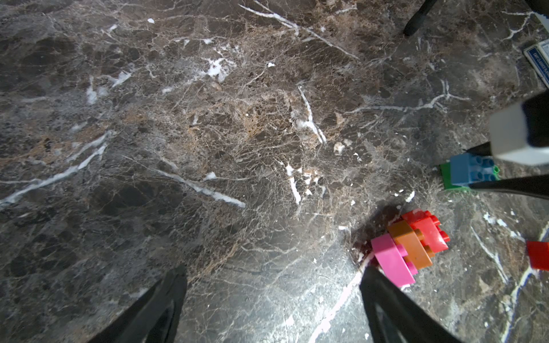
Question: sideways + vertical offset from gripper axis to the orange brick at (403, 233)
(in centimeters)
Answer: It's 12.5 cm right and 4.7 cm down in the gripper's frame.

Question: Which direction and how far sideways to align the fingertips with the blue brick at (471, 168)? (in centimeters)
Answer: 21.9 cm right, roughly.

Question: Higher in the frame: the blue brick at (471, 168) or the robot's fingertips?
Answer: The blue brick at (471, 168) is higher in the frame.

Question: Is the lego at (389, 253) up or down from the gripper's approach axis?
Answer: In the tool frame, pointing straight at the lego at (389, 253) requires the gripper to move down.

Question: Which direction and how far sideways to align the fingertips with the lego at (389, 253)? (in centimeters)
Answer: 10.9 cm right, roughly.

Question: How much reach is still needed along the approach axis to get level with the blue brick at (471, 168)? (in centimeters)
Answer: 12.2 cm ahead.

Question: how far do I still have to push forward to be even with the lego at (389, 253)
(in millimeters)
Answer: Close to 60 mm.

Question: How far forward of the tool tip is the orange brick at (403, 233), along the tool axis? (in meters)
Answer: Approx. 0.072 m.

